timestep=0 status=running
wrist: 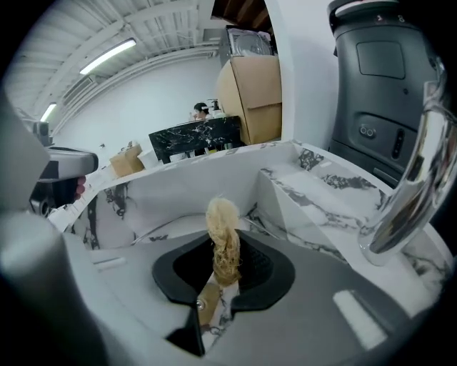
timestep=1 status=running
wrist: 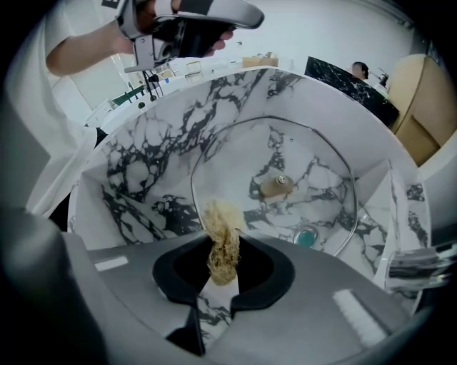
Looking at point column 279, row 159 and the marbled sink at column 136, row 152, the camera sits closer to the marbled sink at column 136, row 152.
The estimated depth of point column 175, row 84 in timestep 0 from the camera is 207cm.
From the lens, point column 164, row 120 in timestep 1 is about 13cm away.
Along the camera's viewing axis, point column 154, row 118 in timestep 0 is 236cm out.
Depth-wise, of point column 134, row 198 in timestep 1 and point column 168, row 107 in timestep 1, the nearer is point column 168, row 107 in timestep 1.
